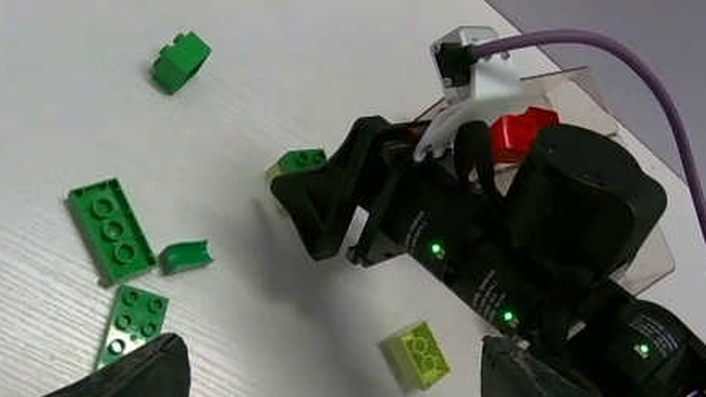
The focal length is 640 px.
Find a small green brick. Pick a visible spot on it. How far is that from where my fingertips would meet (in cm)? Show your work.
Where the fingertips would meet: pixel (332, 350), depth ≈ 14.9 cm
Small green brick: pixel (102, 214), depth ≈ 40.0 cm
Forward = object depth - fingertip depth = 40.0 - 14.9 = 25.1 cm
Right of the fingertips ≈ -15.4 cm
Down from the fingertips ≈ -5.7 cm
Distance = √(forward² + right² + down²) = √(25.1² + (-15.4)² + (-5.7)²) = 30.0 cm
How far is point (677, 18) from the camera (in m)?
0.655
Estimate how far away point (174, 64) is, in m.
0.435
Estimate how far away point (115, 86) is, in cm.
43.9
